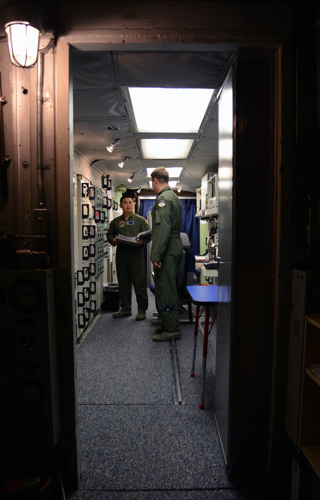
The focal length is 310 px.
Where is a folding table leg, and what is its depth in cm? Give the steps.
Location: (204, 358)
Edges: (201, 408), (208, 305)
Span in pixels = √((208 - 201)² + (408 - 305)²) = 103 px
Real span ≈ 69.9 cm
Distance = focal length × real span / span in pixels = 310 × 69.9 / 103 = 210.4 cm
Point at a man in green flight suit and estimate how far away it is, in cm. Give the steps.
Location: (166, 255)
Edges: (162, 166), (168, 339)
Span in pixels = √((168 - 162)² + (339 - 166)²) = 173 px
Real span ≈ 163.7 cm
Distance = focal length × real span / span in pixels = 310 × 163.7 / 173 = 293.3 cm
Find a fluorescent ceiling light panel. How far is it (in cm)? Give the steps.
Location: (169, 109)
Edges: (133, 109), (207, 107)
Span in pixels = √((207 - 133)² + (109 - 107)²) = 74 px
Real span ≈ 57.3 cm
Distance = focal length × real span / span in pixels = 310 × 57.3 / 74 = 240.0 cm
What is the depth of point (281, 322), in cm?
157.7
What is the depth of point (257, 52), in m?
1.56
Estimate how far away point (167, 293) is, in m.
2.96
